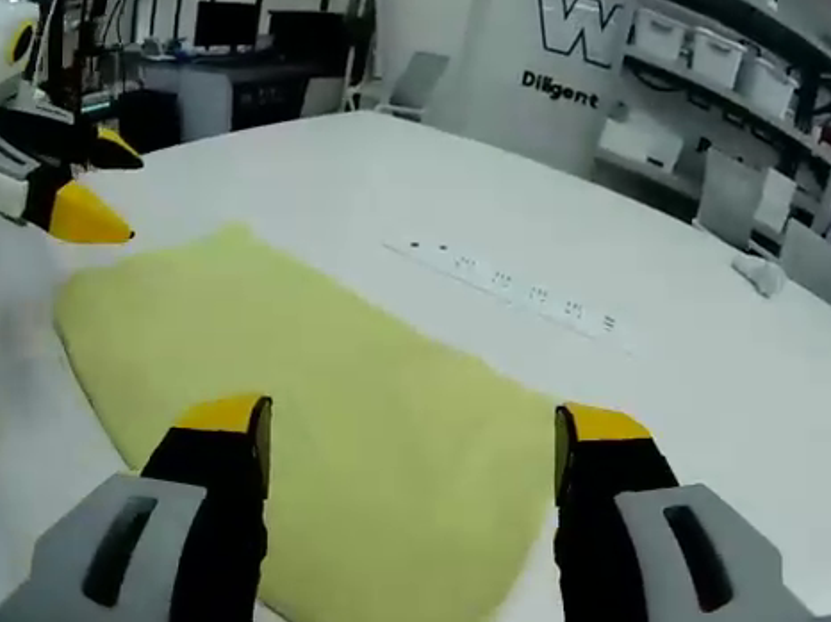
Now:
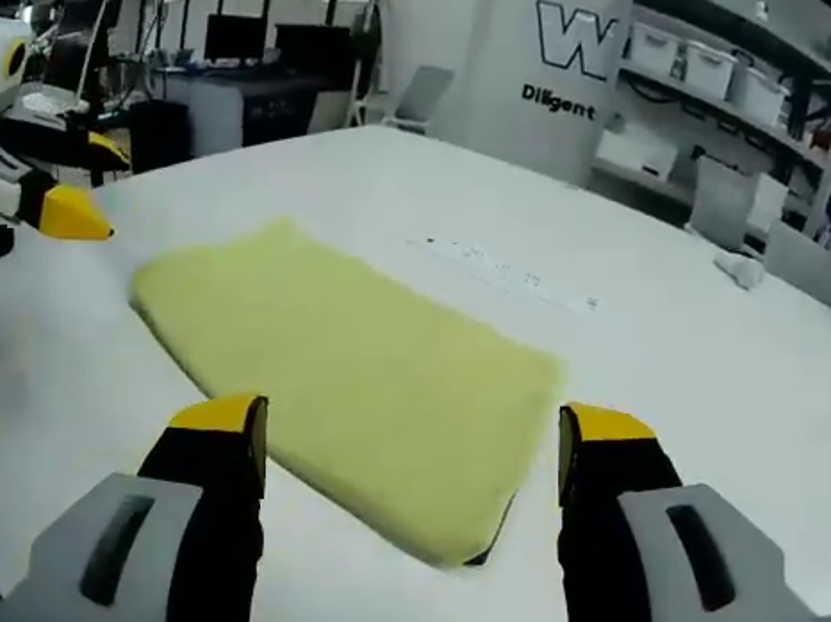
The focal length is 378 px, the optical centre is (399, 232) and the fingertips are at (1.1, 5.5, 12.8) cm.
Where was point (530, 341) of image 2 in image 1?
[529, 380]
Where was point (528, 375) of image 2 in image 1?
[530, 428]
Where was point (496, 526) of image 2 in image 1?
out of view
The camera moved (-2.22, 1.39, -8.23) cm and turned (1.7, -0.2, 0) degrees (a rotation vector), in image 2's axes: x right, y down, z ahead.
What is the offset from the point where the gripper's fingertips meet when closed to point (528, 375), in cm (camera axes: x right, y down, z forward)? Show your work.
Match in image 1: (530, 428)
Lens distortion: too large to triangulate
Depth by eye ≈ 29.5 cm
Right of the camera ≈ 11.1 cm
Down from the camera ≈ 12.3 cm
From the fingertips = (right, down, depth) - fingertips = (11.1, 12.3, 29.5) - (1.1, 5.5, 12.8) = (10.0, 6.8, 16.7) cm
Between the fingers? no
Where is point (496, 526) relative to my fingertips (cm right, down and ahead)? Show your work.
Match in image 1: out of view, so can't triangulate
Depth by eye ≈ 15.5 cm
Right of the camera ≈ 5.3 cm
Down from the camera ≈ 16.1 cm
From the fingertips = (right, down, depth) - fingertips = (5.3, 16.1, 15.5) - (1.1, 5.5, 12.8) = (4.2, 10.6, 2.7) cm
Between the fingers? no
